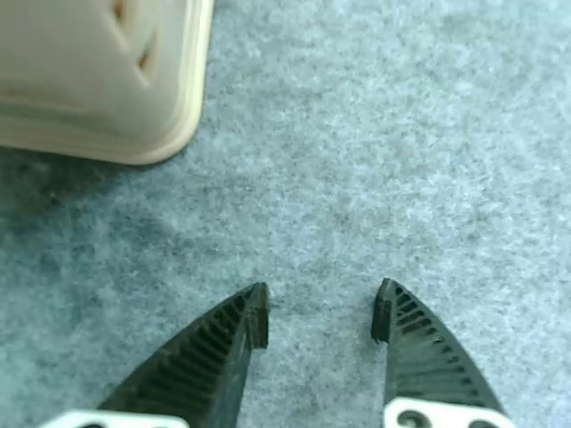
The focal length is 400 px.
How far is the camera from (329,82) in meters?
0.143

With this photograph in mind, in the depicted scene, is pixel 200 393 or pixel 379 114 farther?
pixel 379 114

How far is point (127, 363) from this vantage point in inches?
5.36

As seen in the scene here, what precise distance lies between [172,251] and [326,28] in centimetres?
9.5

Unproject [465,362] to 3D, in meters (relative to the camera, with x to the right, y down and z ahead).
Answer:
(0.039, 0.035, 0.094)

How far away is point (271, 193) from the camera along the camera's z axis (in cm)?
14.0

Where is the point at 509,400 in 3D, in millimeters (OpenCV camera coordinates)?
(74, 66, 142)

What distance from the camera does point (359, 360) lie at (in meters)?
0.140

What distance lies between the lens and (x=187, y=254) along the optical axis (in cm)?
13.8

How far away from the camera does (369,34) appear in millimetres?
145

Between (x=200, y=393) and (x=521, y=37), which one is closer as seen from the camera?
(x=200, y=393)

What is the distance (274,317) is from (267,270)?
16mm

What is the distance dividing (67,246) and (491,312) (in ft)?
0.486

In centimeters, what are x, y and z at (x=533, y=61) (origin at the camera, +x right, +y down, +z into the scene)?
(8.6, -5.6, 14.9)

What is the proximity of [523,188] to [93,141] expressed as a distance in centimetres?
14.8

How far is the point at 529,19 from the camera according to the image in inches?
5.88

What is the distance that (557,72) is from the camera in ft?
0.490

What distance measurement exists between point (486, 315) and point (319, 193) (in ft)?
0.239

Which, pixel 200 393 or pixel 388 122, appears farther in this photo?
pixel 388 122

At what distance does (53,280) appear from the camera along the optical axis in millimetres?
136

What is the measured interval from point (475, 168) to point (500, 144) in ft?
0.043
